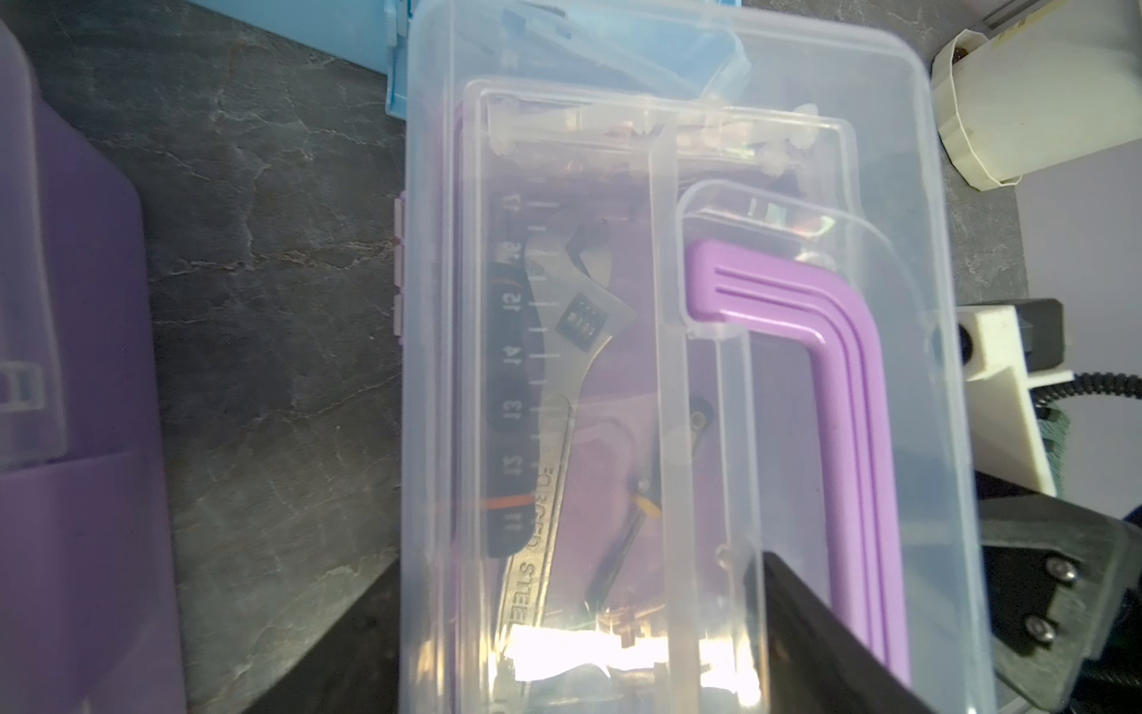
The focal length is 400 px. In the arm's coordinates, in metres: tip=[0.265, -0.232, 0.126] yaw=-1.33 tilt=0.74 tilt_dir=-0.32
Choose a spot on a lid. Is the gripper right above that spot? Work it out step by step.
Lid: at (687, 251)
Going straight down, the gripper lands at: (473, 493)
Gap right in the image ≈ 0.016 m
Gap up in the image ≈ 0.070 m
Image right, in the arm's axes = (cos(yaw), sin(yaw)) = (cos(-1.33), sin(-1.33)) = (0.238, -0.971)
Image up, in the arm's axes = (-sin(yaw), cos(yaw)) = (0.971, 0.238)
Move = gap right · image right + gap up · image up = 0.016 · (0.238, -0.971) + 0.070 · (0.971, 0.238) = (0.072, 0.001) m
New position = tip + move = (0.265, -0.232) + (0.072, 0.001) = (0.337, -0.231) m
Distance to move = √(0.072² + 0.001²) = 0.072 m
Lined up (within 0.02 m)? 0.072 ≥ 0.02, so no
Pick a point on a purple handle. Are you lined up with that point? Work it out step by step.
Purple handle: at (791, 301)
Going straight down, the gripper lands at: (473, 493)
Gap right in the image ≈ 0.038 m
Gap up in the image ≈ 0.060 m
Image right, in the arm's axes = (cos(yaw), sin(yaw)) = (cos(-1.33), sin(-1.33)) = (0.238, -0.971)
Image up, in the arm's axes = (-sin(yaw), cos(yaw)) = (0.971, 0.238)
Move = gap right · image right + gap up · image up = 0.038 · (0.238, -0.971) + 0.060 · (0.971, 0.238) = (0.067, -0.023) m
New position = tip + move = (0.265, -0.232) + (0.067, -0.023) = (0.332, -0.255) m
Distance to move = √(0.067² + (-0.023)²) = 0.071 m
Lined up (within 0.02 m)? 0.071 ≥ 0.02, so no
